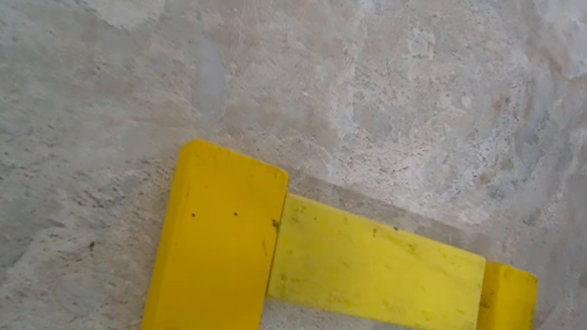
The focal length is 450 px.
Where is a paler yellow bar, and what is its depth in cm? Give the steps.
Pixel: (351, 265)
Edges: (368, 318), (389, 226)
Apparent size = √((389 - 368)² + (318 - 226)²) = 94 px
Actual size ≈ 2.8 cm
Distance = focal length · actual size / apparent size = 450 · 2.8 / 94 = 13.4 cm
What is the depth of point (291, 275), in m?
0.127
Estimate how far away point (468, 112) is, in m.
0.182
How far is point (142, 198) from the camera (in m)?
0.121
